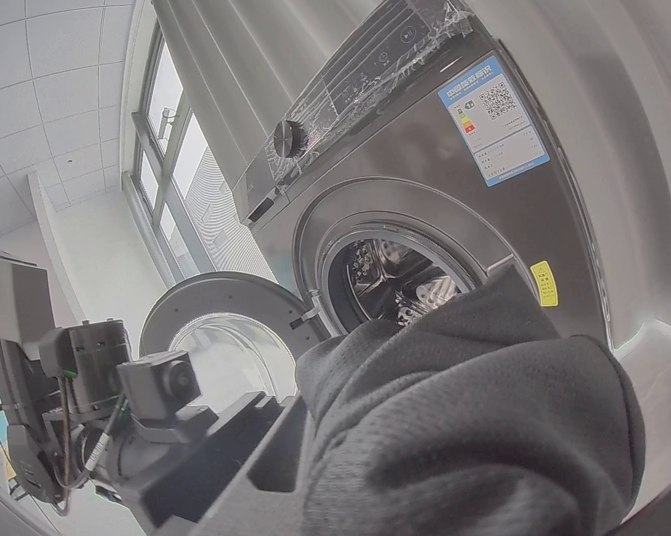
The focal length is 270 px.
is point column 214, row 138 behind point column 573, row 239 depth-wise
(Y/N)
Y

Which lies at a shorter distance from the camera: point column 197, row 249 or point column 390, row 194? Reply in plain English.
That's point column 390, row 194.

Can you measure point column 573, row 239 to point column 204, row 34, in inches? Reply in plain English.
61.7 inches or so.

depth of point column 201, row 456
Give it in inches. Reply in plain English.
Roughly 4.0 inches from the viewpoint.

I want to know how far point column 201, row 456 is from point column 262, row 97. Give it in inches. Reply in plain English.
Close to 44.6 inches.

